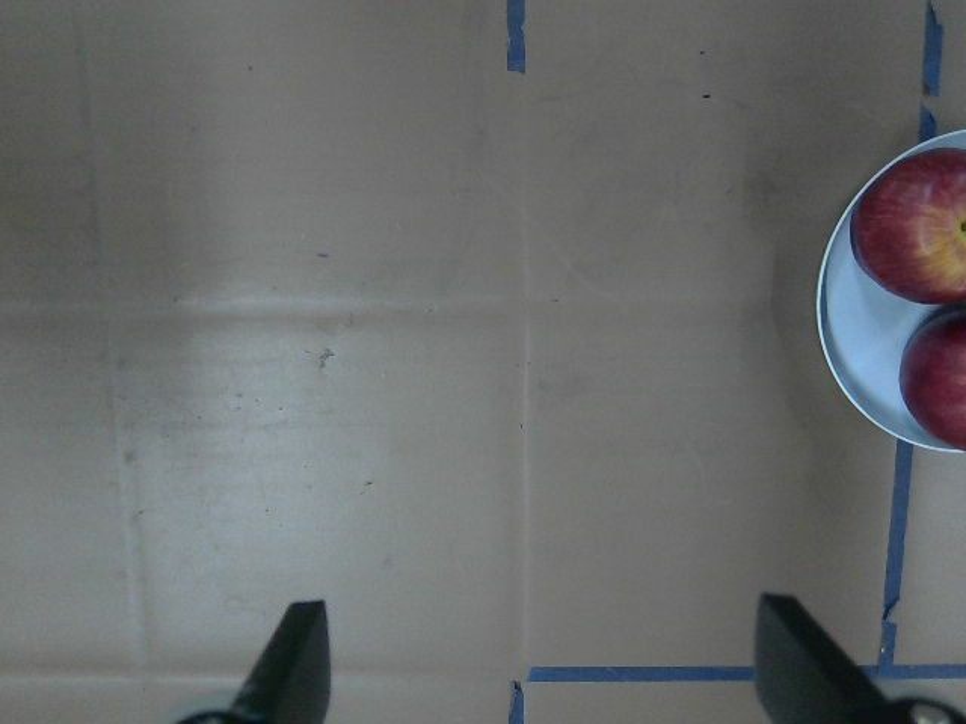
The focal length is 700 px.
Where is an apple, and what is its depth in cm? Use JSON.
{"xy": [907, 227], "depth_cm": 34.1}
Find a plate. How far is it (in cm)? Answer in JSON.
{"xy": [867, 325], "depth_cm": 40.7}
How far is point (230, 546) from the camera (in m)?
0.442
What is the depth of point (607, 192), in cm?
40.5
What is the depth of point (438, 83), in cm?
39.7
